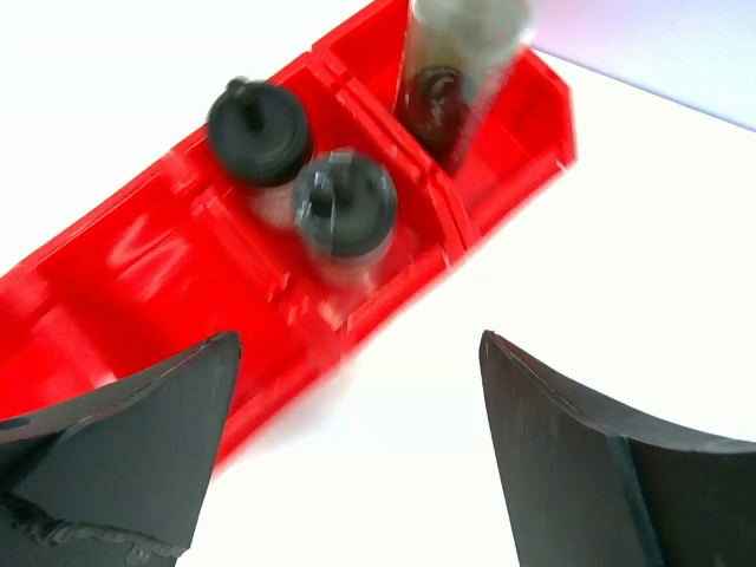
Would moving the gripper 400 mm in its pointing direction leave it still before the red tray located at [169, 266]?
No
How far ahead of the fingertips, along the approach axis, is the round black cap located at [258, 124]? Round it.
Roughly 16 cm
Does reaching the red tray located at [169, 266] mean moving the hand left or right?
Left
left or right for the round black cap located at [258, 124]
Left
